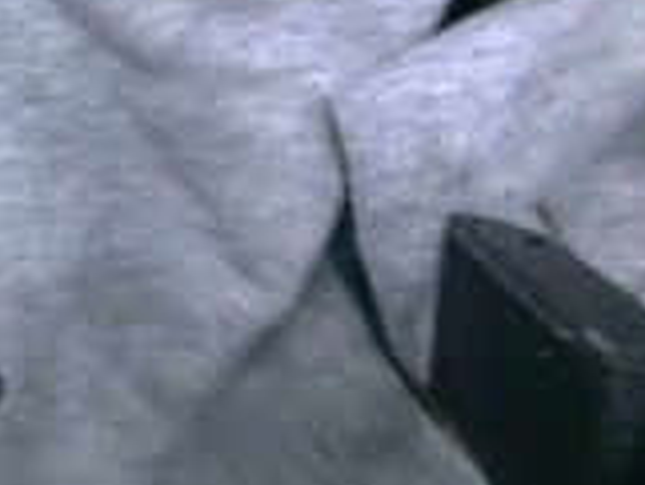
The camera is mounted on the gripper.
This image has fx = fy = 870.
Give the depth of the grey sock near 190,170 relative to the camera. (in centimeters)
10.3 centimeters.
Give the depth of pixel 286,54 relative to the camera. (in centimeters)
10.0 centimeters.
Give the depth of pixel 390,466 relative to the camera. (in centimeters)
10.9 centimeters.
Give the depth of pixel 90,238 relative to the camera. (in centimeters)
10.3 centimeters.
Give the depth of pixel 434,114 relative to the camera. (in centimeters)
10.0 centimeters.
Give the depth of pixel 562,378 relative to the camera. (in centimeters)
8.0 centimeters.
